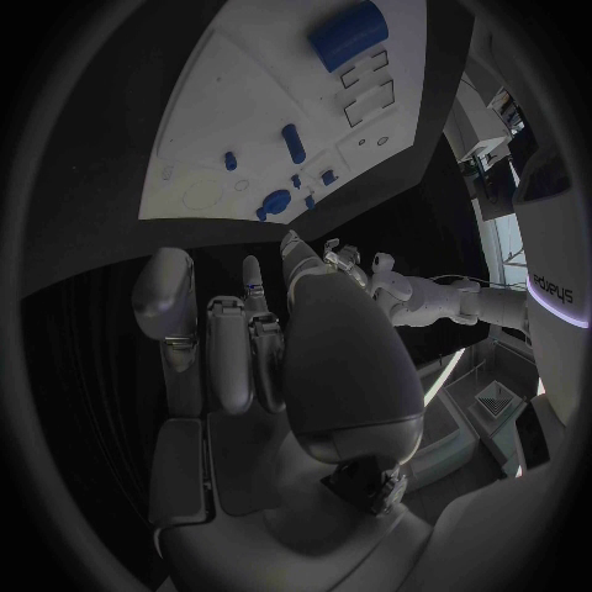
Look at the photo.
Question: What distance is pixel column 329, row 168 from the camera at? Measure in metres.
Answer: Close to 0.275 metres.

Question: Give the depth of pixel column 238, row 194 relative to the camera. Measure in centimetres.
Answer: Looks like 25.5 centimetres.

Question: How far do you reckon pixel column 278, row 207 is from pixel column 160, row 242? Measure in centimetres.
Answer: It's about 24.5 centimetres.

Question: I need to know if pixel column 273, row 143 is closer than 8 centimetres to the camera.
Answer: No.

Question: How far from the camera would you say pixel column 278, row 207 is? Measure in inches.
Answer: Pixel column 278, row 207 sits about 12.8 inches away.

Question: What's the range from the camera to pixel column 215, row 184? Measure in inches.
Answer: Close to 8.1 inches.

